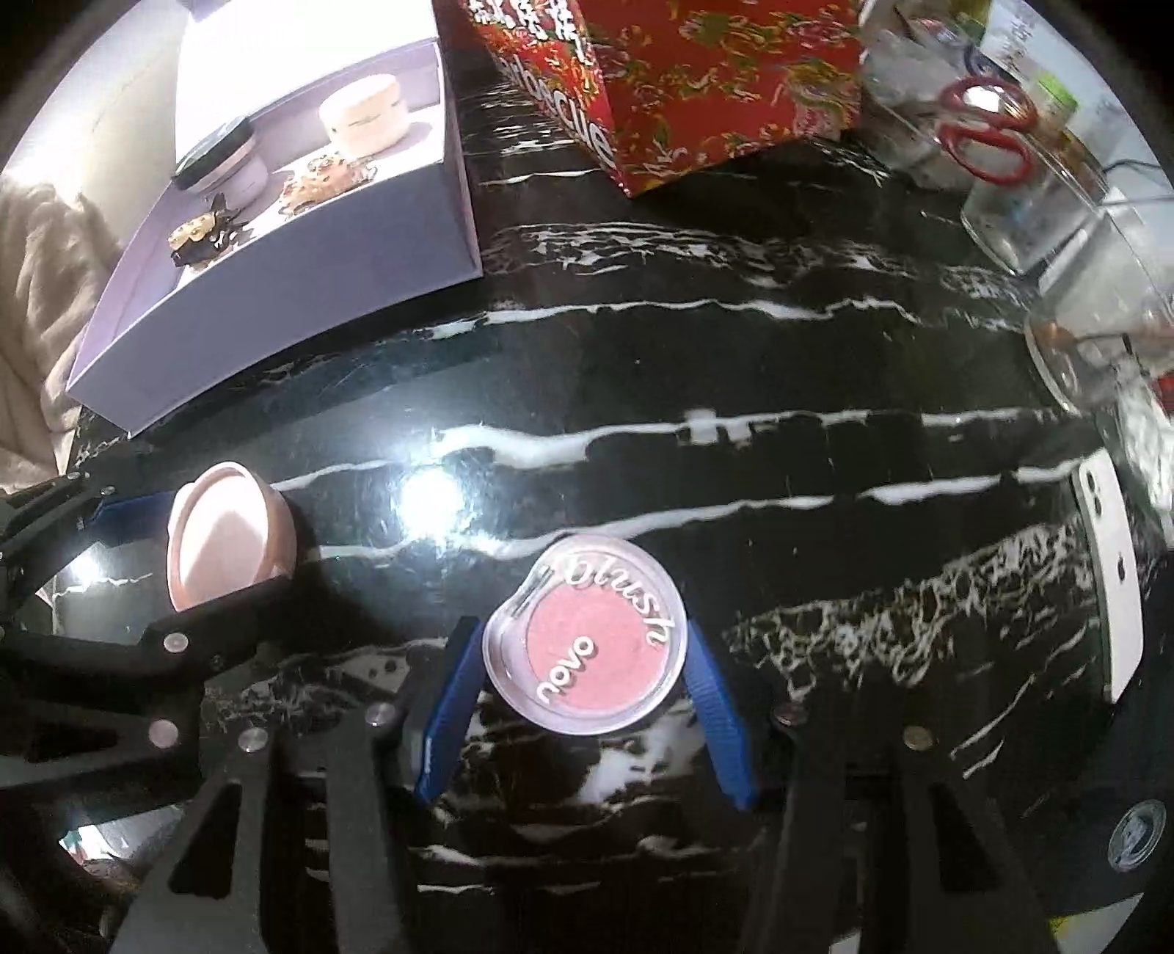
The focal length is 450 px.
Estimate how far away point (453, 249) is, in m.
0.145
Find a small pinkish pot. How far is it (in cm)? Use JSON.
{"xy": [230, 528], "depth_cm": 11.9}
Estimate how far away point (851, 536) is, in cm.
13.1
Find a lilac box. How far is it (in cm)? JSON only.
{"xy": [332, 273], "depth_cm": 13.5}
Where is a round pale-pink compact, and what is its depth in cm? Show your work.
Position in the image: (585, 650)
Edges: (522, 584), (663, 699)
Apparent size = sqrt((663 - 522)**2 + (699 - 584)**2) = 182 px
Physical size ~ 4.9 cm
Distance from the camera = focal length * physical size / apparent size = 450 * 4.9 / 182 = 12.1 cm
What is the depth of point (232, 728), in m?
0.118
